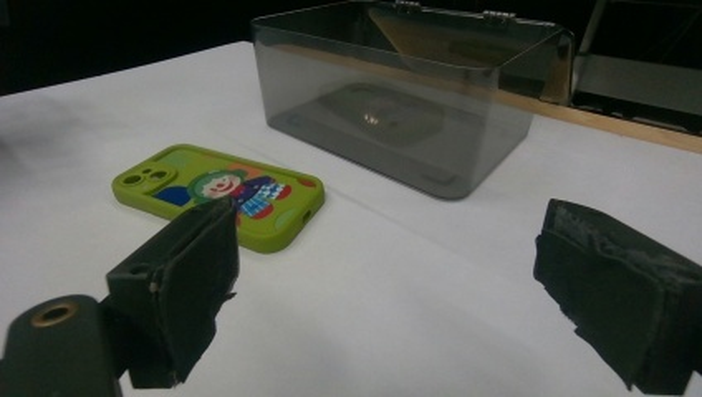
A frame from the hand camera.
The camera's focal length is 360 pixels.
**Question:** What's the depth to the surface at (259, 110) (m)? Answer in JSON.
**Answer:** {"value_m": 0.405}

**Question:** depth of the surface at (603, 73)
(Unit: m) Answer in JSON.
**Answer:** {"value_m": 1.394}

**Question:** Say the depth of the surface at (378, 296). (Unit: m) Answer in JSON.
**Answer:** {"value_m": 0.199}

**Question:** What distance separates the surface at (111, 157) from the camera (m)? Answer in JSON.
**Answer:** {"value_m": 0.322}

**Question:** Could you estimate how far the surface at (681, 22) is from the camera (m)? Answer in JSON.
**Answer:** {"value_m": 1.240}

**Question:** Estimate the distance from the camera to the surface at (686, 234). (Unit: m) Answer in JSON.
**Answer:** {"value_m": 0.237}

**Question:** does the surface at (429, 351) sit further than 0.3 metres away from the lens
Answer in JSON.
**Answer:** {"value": false}

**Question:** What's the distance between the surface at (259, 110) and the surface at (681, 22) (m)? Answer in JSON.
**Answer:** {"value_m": 1.583}

